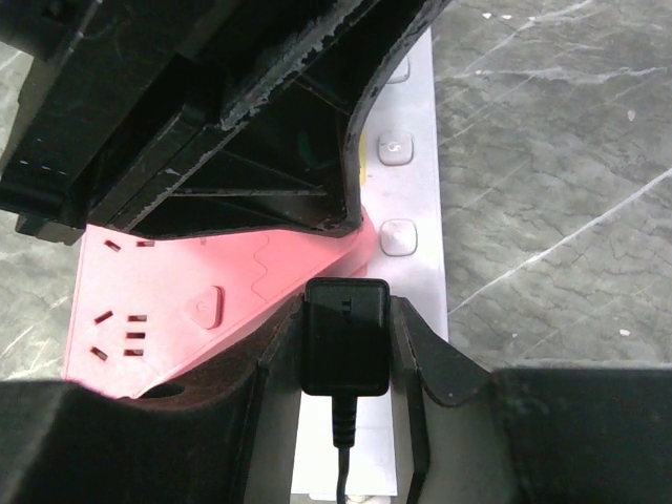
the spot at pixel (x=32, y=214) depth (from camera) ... 86 millimetres
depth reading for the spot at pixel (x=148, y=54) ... 63 millimetres
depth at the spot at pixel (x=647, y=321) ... 195 millimetres
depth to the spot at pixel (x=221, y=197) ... 130 millimetres
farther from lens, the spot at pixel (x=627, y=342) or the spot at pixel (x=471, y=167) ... the spot at pixel (x=471, y=167)
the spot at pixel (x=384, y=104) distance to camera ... 211 millimetres
